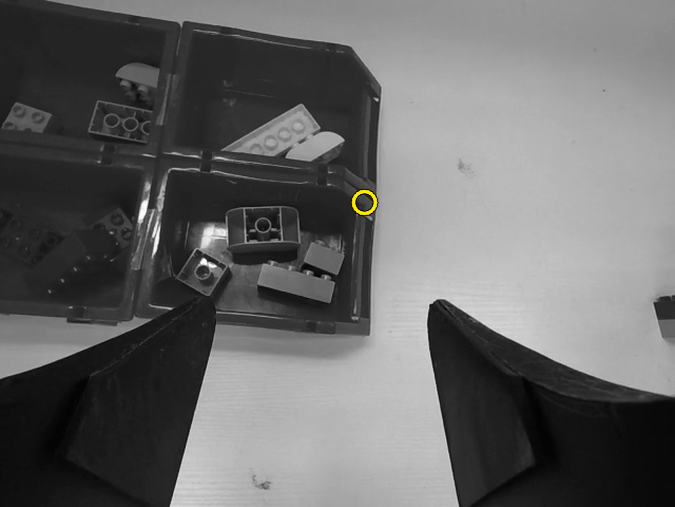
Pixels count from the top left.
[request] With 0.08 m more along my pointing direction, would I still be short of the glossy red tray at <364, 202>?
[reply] Yep.
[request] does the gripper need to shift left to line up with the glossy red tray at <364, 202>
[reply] Nope.
